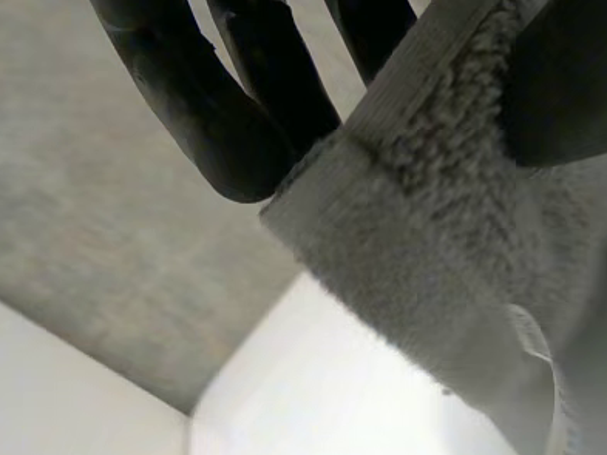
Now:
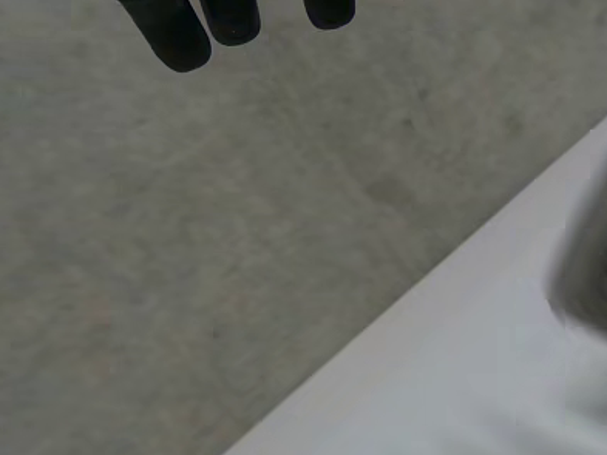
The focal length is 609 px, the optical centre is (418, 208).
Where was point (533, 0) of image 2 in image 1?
out of view
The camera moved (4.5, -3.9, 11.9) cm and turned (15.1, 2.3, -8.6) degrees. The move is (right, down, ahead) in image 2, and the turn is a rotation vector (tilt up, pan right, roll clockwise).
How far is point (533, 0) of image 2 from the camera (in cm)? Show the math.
Match in image 1: out of view, so can't triangulate
Estimated depth ≈ 76.8 cm
